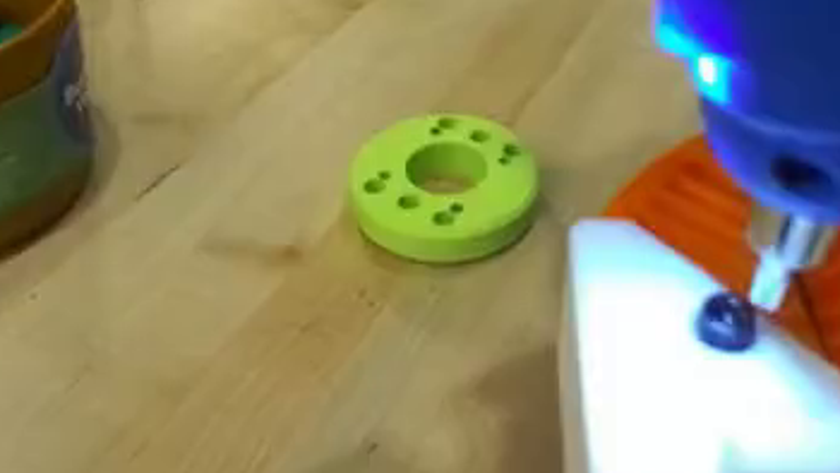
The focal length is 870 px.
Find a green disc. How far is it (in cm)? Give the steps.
Pixel: (447, 174)
Endpoints: (349, 188), (536, 188)
Span in the image = 536 - 349 = 187 px
Physical span ≈ 8.5 cm
Depth = focal length · physical span / span in the image = 870 · 8.5 / 187 = 39.5 cm
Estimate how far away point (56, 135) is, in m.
0.368
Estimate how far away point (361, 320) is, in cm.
35.6
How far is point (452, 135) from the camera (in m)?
0.426
